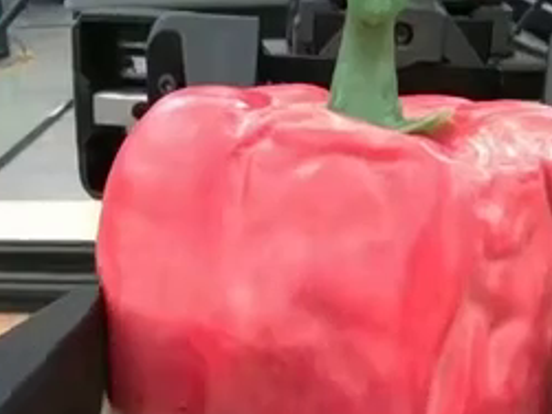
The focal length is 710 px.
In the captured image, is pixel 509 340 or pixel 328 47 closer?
pixel 509 340

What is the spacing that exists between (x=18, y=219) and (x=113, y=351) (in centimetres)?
55.9

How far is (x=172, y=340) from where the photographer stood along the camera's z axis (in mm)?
92

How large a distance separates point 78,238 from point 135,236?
1.642 feet

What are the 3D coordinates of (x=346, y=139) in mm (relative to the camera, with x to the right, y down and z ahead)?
(9, -9, 91)

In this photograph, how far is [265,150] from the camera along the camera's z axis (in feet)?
0.304

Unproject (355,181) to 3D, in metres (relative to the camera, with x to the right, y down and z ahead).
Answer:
(0.010, -0.003, 0.088)

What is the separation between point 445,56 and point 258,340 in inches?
4.94

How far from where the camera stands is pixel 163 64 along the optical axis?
179mm

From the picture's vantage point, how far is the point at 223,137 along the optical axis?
9.5 cm

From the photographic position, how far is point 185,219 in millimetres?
94

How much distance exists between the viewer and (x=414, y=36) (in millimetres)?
187

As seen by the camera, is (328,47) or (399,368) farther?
(328,47)

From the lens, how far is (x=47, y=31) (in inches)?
209.45

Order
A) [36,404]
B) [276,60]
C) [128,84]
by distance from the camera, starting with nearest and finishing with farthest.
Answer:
[36,404], [276,60], [128,84]

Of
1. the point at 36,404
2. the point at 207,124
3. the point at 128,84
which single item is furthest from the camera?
the point at 128,84

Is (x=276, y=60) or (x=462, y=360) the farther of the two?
(x=276, y=60)

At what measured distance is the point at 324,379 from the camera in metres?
0.084

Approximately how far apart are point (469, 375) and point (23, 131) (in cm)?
366.5

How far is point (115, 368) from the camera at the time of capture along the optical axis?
0.100 metres

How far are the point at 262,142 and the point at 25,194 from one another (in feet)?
9.557

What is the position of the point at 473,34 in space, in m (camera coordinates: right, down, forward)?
(0.054, -0.047, 0.195)
